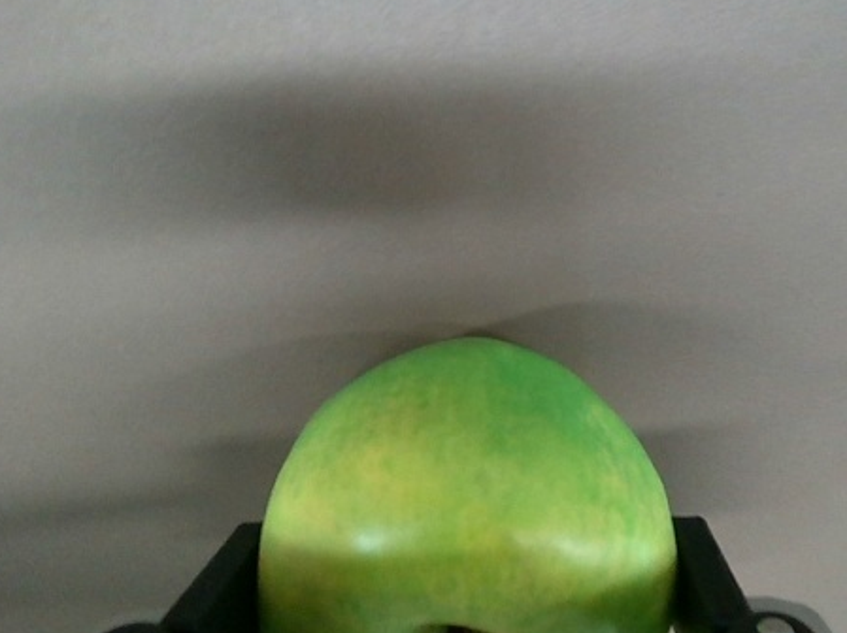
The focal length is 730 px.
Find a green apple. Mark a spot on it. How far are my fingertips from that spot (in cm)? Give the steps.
Where the fingertips would meet: pixel (473, 539), depth ≈ 16.4 cm
Green apple: pixel (468, 545), depth ≈ 11.3 cm
Ahead = object depth - fingertip depth = 11.3 - 16.4 = -5.1 cm
Right of the fingertips ≈ 0.3 cm
Down from the fingertips ≈ -1.7 cm
Distance = √(ahead² + right² + down²) = √((-5.1)² + 0.3² + (-1.7)²) = 5.4 cm
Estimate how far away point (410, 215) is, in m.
0.162
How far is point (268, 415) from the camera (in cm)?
17.5
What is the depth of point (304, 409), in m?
0.175
